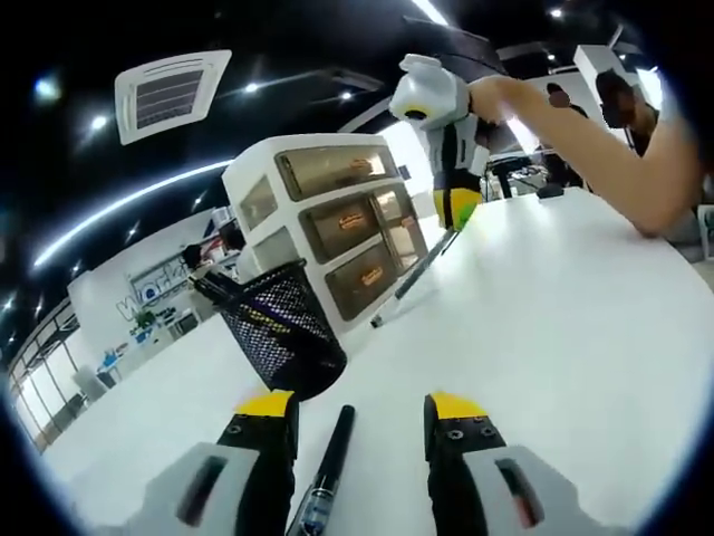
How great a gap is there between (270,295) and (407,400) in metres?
0.115

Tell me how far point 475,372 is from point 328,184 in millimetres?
236

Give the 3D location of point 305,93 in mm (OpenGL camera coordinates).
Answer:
(-791, 2624, -2421)

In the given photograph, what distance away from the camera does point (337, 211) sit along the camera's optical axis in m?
0.257

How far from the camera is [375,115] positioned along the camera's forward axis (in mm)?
3605

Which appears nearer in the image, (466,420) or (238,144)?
(466,420)

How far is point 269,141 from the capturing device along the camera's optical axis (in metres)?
0.202

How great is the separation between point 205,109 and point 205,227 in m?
3.121

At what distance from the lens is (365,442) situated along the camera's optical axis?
0.372ft

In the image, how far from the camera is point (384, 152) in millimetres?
341

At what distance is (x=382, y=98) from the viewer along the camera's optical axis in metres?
3.345

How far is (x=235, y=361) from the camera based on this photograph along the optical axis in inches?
11.84

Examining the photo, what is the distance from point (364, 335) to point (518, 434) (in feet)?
0.585

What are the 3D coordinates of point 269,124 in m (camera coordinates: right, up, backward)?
(-1.389, 2.367, -2.756)

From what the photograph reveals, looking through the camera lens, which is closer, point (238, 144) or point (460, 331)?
point (460, 331)

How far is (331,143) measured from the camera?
0.259 metres

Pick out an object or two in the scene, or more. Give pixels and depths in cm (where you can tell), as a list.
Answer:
- black mesh pen cup [285, 335]
- white desk [558, 335]: 11.5 cm

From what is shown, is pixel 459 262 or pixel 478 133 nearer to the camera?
pixel 478 133
